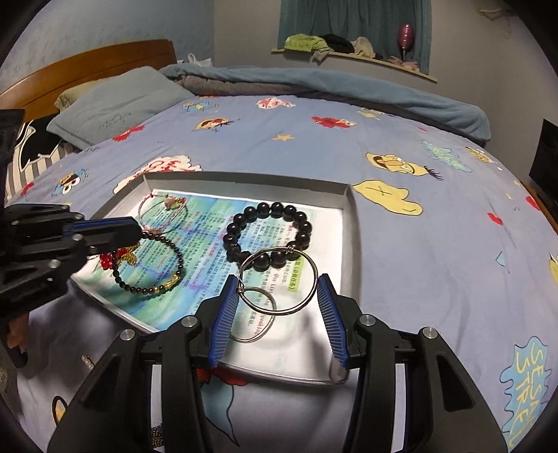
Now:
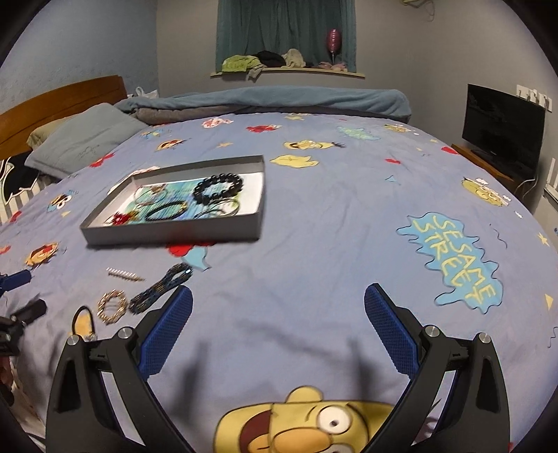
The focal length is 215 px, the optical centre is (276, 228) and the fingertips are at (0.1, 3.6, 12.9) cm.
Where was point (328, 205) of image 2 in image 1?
[445, 307]
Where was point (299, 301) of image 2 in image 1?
out of view
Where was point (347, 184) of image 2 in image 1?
[460, 265]
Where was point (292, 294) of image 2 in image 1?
out of view
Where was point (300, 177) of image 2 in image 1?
[403, 237]
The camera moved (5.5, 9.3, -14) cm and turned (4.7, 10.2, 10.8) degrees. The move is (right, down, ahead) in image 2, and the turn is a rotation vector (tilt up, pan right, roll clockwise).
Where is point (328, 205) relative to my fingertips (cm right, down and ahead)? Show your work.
Match in image 1: (445, 307)
Lens distortion: too large to triangulate
Depth ≈ 28.9 cm
Right of the camera ≈ 7.2 cm
Down from the camera ≈ -3.2 cm
Offset = (right, down, depth) - fingertips = (7.2, -3.2, 28.9) - (0.1, 3.6, 12.9) = (7.1, -6.8, 16.0) cm
Between the fingers? no
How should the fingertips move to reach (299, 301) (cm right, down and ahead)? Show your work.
Match in image 1: out of view, so can't triangulate
Depth ≈ 17.0 cm
Right of the camera ≈ 1.9 cm
Down from the camera ≈ 6.1 cm
Offset = (right, down, depth) - fingertips = (1.9, 6.1, 17.0) - (0.1, 3.6, 12.9) = (1.8, 2.5, 4.1) cm
Between the fingers? no
